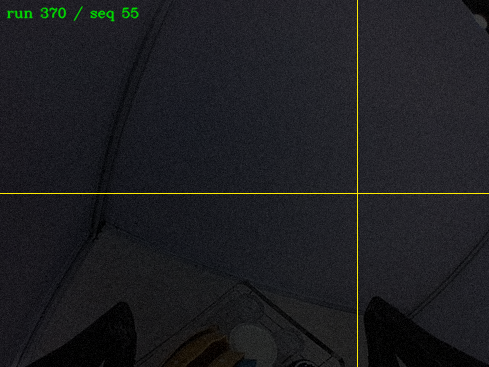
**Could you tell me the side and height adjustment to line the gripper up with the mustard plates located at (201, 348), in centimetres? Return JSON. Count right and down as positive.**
{"right_cm": -5.8, "down_cm": 23.7}

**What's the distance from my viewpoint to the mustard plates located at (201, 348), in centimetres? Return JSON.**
{"estimate_cm": 30.3}

